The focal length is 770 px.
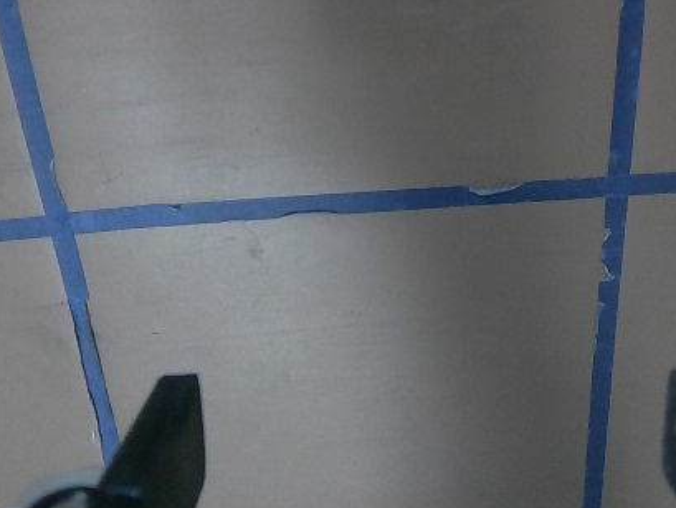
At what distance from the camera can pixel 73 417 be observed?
380 millimetres

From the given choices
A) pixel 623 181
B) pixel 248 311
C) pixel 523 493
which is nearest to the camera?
pixel 623 181

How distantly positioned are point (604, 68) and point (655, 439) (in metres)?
0.194

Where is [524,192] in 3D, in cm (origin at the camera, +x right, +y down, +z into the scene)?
(8.0, -2.6, 32.5)

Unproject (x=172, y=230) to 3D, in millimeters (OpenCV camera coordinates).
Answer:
(-71, -10, 335)

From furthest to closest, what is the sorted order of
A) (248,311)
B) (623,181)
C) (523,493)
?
1. (523,493)
2. (248,311)
3. (623,181)

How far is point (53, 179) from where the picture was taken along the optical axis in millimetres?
325

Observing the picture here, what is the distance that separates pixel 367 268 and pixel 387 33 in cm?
10.3

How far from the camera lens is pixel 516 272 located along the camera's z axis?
0.342 meters

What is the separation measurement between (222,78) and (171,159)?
1.62 inches

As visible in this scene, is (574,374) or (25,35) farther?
(574,374)

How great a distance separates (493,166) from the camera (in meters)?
0.320

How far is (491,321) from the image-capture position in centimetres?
35.4

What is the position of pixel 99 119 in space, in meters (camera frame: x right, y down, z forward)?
(-0.096, -0.054, 0.313)

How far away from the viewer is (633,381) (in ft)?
1.211

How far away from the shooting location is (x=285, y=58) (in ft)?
0.987

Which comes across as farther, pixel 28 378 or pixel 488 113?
pixel 28 378

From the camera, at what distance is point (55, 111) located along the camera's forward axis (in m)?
0.312

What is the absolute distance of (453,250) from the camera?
0.337m

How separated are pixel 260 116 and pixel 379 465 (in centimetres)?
18.7

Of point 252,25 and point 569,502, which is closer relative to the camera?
point 252,25

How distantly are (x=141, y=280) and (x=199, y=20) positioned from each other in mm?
118

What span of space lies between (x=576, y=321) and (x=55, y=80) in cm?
24.7
